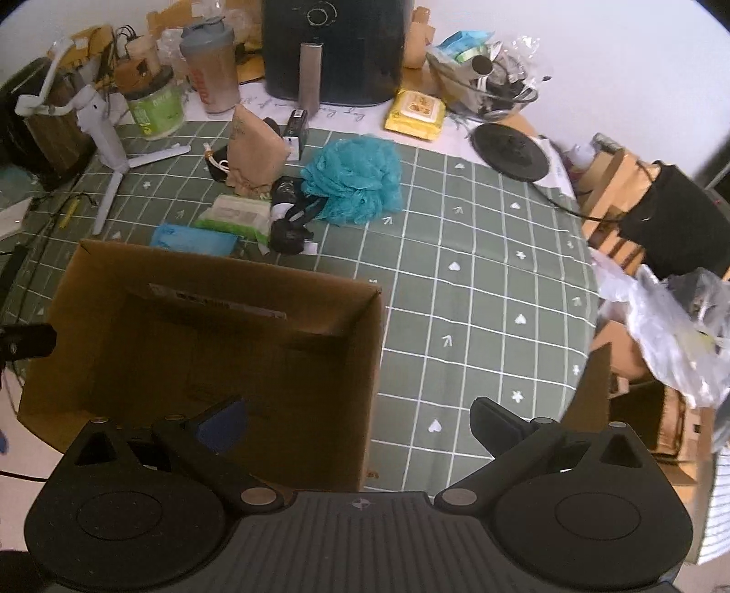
Which is further into the scene, the point at (554, 116) or the point at (327, 136)? the point at (554, 116)
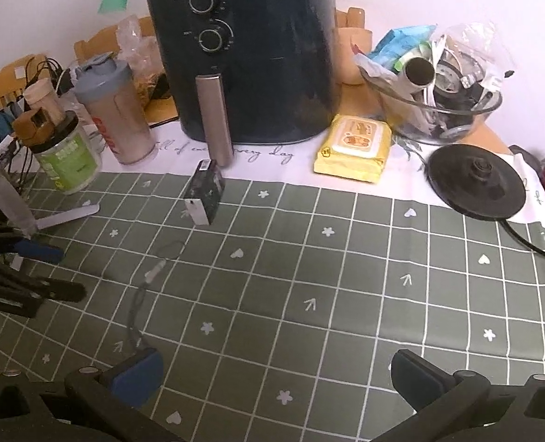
Which is further into the scene, the point at (346, 76) or the point at (243, 433)? the point at (346, 76)
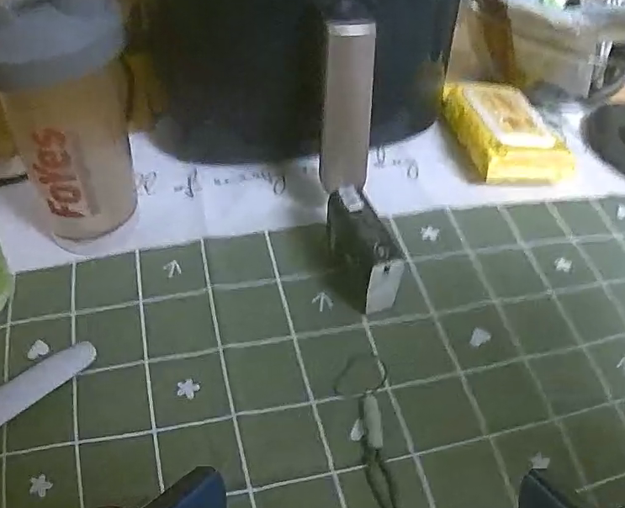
Which is further into the scene, the point at (279, 126) or the point at (331, 94)? the point at (279, 126)
